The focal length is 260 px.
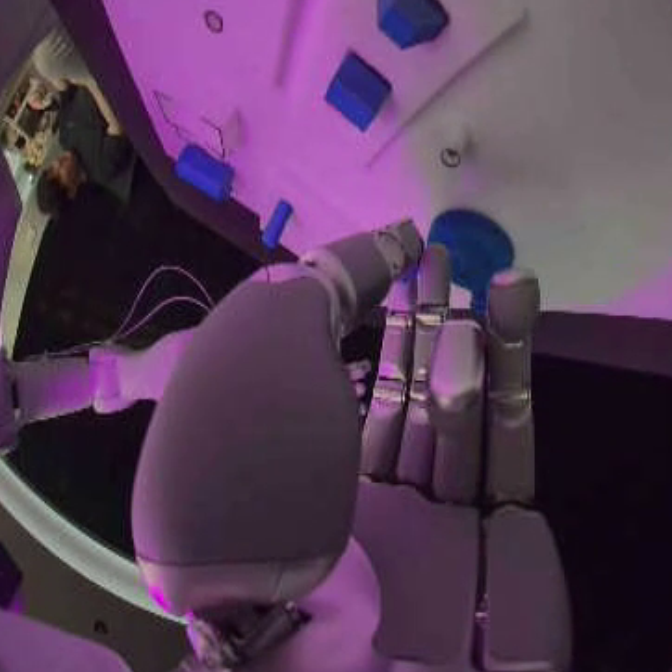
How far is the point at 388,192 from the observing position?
15.5 cm

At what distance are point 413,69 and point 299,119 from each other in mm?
85

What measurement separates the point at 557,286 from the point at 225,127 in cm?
25.0

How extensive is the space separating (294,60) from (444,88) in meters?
0.076

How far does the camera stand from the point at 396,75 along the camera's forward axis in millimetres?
78

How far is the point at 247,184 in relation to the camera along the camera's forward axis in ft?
0.833

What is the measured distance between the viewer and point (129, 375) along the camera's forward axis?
1.217ft

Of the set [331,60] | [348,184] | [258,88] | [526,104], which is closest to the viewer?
[526,104]

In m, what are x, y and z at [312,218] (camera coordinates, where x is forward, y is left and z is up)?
(0.243, 0.024, 0.096)

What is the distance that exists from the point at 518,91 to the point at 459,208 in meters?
0.073

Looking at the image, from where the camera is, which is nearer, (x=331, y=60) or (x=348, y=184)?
(x=331, y=60)

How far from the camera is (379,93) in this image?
0.083 meters

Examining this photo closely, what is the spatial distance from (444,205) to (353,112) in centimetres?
8.0

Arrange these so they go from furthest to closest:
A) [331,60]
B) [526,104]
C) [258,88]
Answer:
1. [258,88]
2. [331,60]
3. [526,104]

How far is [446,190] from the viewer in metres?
0.126

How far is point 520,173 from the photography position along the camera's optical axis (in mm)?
88

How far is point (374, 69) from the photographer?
8.0 cm

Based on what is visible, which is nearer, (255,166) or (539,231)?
(539,231)

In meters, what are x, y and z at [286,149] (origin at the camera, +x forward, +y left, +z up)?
(0.168, 0.038, 0.114)

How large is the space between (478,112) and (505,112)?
0.47 inches

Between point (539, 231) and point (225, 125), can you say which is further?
point (225, 125)

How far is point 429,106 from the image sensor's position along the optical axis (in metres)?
0.089

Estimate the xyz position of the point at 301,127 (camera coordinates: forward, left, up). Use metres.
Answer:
(0.139, 0.023, 0.108)
